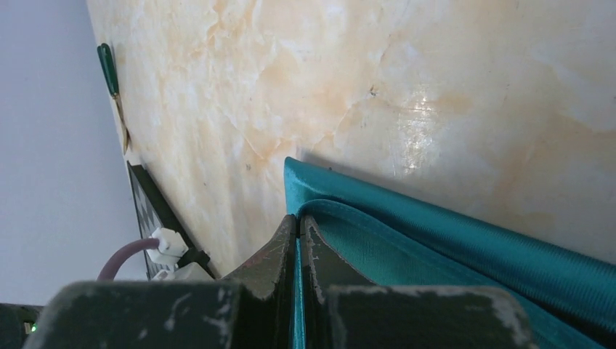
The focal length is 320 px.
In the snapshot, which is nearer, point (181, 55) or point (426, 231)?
point (426, 231)

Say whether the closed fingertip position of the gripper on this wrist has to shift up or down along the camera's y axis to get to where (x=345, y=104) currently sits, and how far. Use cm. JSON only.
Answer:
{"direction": "up", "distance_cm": 5.3}

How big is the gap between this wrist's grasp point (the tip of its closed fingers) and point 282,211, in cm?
5.8

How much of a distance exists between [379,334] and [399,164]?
10.2cm

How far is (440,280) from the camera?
117 mm

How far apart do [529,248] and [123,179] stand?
79.8cm

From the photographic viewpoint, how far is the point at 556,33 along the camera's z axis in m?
0.079

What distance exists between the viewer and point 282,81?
0.564 feet

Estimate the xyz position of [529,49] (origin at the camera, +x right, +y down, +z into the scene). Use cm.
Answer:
(6.0, -3.4, 8.4)

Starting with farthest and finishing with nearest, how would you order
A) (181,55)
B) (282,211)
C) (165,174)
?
(165,174) > (181,55) > (282,211)

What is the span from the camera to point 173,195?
1.361 ft

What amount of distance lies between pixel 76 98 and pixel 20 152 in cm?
14.2

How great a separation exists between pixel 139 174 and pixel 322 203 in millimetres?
429

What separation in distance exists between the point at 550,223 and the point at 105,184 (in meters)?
0.805

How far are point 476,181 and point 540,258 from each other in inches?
1.11

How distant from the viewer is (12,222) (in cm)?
61.5

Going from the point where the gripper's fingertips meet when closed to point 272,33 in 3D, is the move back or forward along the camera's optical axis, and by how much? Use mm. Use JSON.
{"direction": "forward", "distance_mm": 20}

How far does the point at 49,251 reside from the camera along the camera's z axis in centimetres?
66.8

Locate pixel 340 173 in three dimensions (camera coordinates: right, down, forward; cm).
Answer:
(1.5, -0.2, 15.2)

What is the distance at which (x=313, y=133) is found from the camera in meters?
0.162

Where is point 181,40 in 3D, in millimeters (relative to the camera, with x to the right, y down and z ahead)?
(-109, -117, 268)

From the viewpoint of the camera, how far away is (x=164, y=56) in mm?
311

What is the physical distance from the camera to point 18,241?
629mm

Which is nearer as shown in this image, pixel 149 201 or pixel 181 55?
pixel 181 55

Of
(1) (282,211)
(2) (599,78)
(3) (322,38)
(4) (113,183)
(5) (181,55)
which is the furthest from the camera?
(4) (113,183)

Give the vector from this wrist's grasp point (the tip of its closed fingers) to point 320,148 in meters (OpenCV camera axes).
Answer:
(0.010, -0.035, 0.011)

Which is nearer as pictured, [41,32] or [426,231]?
[426,231]
